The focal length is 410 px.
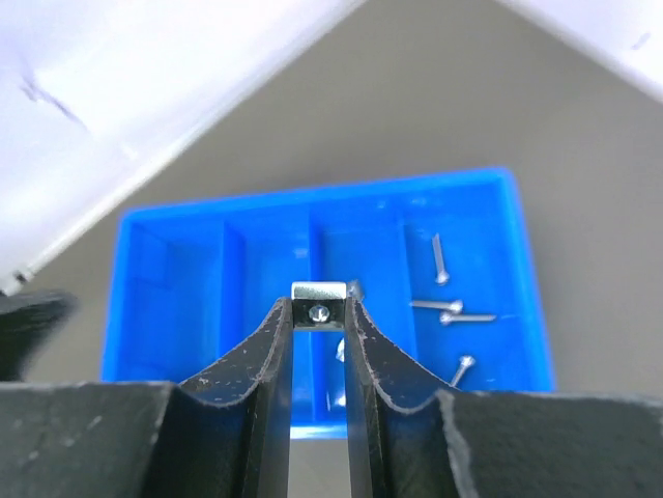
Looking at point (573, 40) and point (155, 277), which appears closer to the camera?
point (155, 277)

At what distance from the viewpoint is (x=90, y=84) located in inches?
17.29

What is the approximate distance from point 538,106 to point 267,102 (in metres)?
0.305

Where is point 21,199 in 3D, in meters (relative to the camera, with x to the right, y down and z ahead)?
(-0.372, -0.063, 0.481)

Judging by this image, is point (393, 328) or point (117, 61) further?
point (117, 61)

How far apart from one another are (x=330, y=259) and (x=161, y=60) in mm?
312

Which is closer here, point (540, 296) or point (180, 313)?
point (540, 296)

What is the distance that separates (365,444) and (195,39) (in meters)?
0.538

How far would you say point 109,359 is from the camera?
0.335 meters

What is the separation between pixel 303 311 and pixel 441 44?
451mm

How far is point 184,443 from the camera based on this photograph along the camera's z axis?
34mm

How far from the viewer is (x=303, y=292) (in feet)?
0.467

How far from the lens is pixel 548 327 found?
0.366m

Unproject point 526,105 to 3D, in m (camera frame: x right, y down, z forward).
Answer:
(0.211, -0.159, 0.435)

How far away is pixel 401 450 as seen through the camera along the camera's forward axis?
45mm

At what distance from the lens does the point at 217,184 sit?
1.525 feet

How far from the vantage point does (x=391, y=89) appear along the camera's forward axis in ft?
1.532

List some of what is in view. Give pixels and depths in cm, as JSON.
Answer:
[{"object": "small square nut", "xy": [318, 294], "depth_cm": 14.3}]
